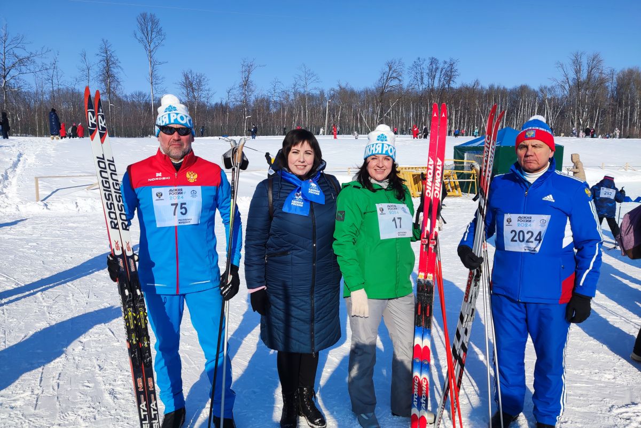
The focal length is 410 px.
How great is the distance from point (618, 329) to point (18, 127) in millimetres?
52198

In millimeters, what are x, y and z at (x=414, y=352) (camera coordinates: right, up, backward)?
(585, -861, -2549)

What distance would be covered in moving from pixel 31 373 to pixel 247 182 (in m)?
12.9

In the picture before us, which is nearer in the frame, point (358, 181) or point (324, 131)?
point (358, 181)

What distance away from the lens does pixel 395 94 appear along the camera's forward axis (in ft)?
196

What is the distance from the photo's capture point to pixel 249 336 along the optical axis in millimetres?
4191

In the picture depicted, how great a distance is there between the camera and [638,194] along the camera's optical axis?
50.1 feet

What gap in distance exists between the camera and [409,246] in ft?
8.81

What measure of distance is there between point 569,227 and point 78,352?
410 centimetres

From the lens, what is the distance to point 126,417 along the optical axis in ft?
9.27

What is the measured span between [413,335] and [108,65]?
138 feet

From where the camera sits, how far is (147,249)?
2520mm

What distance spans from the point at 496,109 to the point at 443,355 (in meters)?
2.25

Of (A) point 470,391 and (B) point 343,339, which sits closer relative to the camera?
(A) point 470,391

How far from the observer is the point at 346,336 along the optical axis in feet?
13.8

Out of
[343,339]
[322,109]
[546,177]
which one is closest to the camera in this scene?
[546,177]

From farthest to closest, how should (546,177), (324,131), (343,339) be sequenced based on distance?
(324,131)
(343,339)
(546,177)

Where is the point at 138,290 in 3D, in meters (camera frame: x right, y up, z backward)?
(-1.08, -0.45, -2.42)

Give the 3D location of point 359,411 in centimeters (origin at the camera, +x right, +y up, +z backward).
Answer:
(25, -129, -268)

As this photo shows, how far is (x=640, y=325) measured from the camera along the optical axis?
14.5 feet

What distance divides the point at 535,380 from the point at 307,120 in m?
54.8

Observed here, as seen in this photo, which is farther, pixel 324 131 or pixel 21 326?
pixel 324 131

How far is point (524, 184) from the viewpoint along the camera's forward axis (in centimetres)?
255
